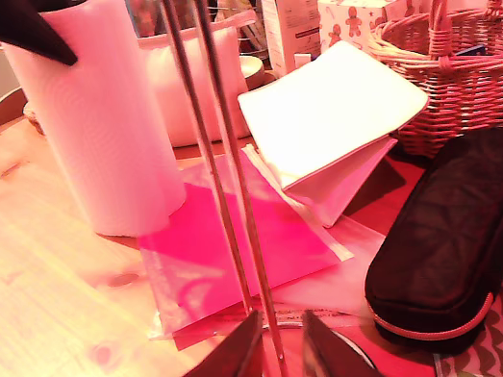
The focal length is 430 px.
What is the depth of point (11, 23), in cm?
31.8
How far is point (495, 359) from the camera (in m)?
0.275
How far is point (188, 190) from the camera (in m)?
0.498
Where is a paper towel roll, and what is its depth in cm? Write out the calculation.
Location: (96, 106)
Opposite edges: (48, 139), (155, 103)
Span in the image = √((155 − 48)² + (139 − 103)²) = 113 px
Physical span ≈ 10.1 cm
Distance = focal length × physical span ÷ span in the image = 430 × 10.1 ÷ 113 = 38.4 cm
